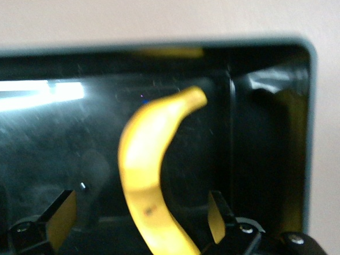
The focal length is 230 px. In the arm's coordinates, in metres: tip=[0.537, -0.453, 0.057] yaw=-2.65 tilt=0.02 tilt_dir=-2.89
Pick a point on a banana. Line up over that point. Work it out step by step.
Banana: at (145, 173)
Where the gripper would land: (143, 191)
Gap right in the image: about 0.003 m
Gap up in the image: about 0.014 m
Image right, in the arm's axes = (cos(yaw), sin(yaw)) = (cos(-2.65), sin(-2.65)) = (-0.882, -0.472)
Image up, in the arm's axes = (-sin(yaw), cos(yaw)) = (0.472, -0.882)
Move = gap right * image right + gap up * image up = 0.003 * (-0.882, -0.472) + 0.014 * (0.472, -0.882) = (0.004, -0.014) m
Target = tip + move = (0.537, -0.453) + (0.004, -0.014) = (0.541, -0.467) m
Length of the move = sqrt(0.004^2 + (-0.014)^2) = 0.015 m
Lined up before moving (within 0.02 m)? 0.015 < 0.02, so yes
